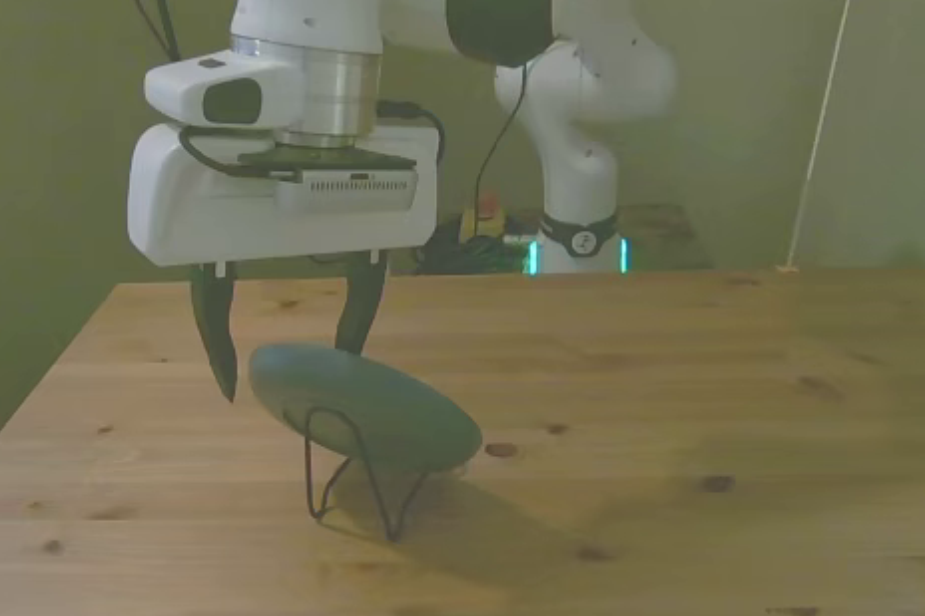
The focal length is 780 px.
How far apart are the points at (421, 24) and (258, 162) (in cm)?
13.5
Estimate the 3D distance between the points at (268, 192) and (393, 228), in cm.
9.5
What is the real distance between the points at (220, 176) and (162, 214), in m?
0.039
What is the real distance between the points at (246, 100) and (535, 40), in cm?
17.9
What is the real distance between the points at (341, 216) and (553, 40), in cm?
17.2
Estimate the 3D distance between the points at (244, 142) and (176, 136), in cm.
3.6
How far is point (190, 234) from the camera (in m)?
0.441
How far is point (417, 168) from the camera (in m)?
0.519
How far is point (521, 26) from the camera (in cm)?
46.4
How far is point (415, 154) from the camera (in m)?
0.513
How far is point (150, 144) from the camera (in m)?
0.417
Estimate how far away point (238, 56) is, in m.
0.431
